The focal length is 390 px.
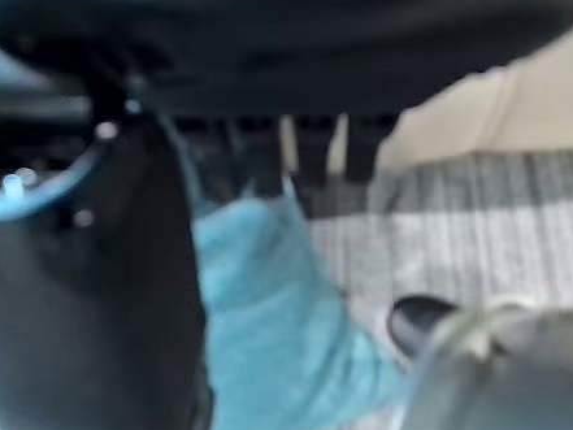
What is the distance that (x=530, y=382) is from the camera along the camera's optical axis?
0.127 meters

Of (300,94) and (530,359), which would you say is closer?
(300,94)

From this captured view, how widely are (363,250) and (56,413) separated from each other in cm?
49.3

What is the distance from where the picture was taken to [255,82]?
65 millimetres

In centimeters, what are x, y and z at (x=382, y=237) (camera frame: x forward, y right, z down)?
(57.2, 14.2, 3.2)

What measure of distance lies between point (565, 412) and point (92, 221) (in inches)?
5.35

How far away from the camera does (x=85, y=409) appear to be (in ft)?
0.385

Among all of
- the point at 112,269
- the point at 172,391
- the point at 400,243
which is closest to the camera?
the point at 112,269

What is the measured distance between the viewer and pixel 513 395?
0.428 ft

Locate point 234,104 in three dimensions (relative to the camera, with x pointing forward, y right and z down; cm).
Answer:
(7.2, -1.0, -2.1)

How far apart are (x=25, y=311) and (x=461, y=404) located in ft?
0.488

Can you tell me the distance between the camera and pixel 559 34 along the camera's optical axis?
6.0 cm

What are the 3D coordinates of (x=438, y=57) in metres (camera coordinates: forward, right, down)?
(0.062, 0.025, -0.026)

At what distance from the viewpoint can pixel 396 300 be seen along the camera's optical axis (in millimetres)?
528

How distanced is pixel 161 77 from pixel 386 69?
3.8 centimetres

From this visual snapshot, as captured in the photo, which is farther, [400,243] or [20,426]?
[400,243]

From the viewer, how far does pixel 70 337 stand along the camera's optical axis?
4.02 inches

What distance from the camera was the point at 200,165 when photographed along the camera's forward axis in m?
0.133

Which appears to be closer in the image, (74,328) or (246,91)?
(246,91)

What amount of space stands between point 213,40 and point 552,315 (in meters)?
0.152

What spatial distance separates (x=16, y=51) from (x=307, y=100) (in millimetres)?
47

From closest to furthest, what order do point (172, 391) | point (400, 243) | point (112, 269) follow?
point (112, 269)
point (172, 391)
point (400, 243)

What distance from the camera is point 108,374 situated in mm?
112
